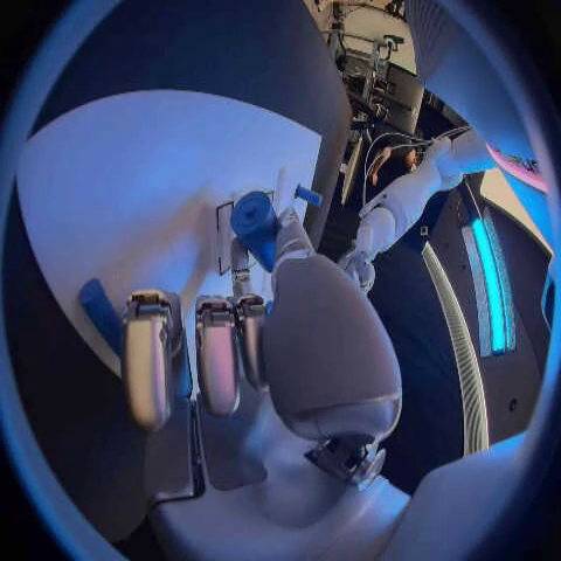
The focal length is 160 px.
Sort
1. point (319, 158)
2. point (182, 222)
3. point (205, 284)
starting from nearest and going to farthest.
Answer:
point (182, 222), point (205, 284), point (319, 158)

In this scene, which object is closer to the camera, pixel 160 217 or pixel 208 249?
pixel 160 217

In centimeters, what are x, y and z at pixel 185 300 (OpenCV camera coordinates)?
(-8.2, 1.5, 12.7)

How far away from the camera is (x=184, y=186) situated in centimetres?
8.9

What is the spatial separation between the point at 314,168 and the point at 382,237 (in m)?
0.217

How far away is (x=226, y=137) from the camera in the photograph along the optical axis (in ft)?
0.326

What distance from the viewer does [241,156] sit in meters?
0.121

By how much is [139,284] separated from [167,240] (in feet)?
0.103

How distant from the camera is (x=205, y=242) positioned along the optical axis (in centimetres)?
12.6

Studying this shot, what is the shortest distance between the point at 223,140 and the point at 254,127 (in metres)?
0.038

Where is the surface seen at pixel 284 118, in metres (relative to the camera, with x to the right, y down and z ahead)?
(0.010, -0.152, 0.147)

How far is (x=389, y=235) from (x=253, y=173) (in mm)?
366

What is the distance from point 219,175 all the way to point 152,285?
8.4 centimetres

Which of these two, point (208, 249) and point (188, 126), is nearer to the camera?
point (188, 126)

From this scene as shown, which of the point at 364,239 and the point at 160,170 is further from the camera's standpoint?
the point at 364,239

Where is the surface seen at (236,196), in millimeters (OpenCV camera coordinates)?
(-37, -64, 138)

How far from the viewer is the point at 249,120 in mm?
110

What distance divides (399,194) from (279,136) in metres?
0.374

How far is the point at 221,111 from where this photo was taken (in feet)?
0.279

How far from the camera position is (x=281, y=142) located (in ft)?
0.524

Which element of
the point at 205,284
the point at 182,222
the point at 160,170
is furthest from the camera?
the point at 205,284

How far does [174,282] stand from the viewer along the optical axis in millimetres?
111

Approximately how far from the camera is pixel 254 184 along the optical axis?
5.97 inches
